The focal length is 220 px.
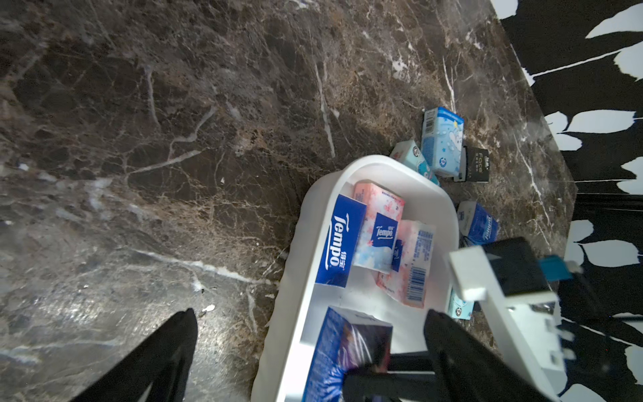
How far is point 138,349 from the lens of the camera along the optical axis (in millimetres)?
73

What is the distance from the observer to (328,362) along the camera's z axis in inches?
5.97

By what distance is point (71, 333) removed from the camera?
0.136 m

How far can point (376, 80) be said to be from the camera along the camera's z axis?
25.2cm

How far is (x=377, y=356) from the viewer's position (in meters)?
0.147

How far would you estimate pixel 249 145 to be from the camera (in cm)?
18.6

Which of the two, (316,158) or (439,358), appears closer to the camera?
(439,358)

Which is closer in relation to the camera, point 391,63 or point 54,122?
point 54,122

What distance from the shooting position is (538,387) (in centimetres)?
10.2

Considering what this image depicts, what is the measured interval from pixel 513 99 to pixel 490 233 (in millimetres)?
265

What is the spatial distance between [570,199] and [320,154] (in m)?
0.791

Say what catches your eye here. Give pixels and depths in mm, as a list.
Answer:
- barcode (416,285): 209 mm
- blue pack (339,240): 188 mm
- light-blue pack (442,139): 273 mm
- pink-and-blue pack (379,230): 212 mm

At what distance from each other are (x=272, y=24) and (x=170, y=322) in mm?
212

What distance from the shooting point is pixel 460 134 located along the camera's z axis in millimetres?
291

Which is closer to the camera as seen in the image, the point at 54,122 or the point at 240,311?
the point at 54,122

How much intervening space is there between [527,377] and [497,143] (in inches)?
15.75

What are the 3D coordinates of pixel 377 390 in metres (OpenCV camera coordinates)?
(0.037, 0.110, 0.135)

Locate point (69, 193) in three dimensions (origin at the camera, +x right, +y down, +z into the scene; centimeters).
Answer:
(-14.7, -0.1, 13.4)
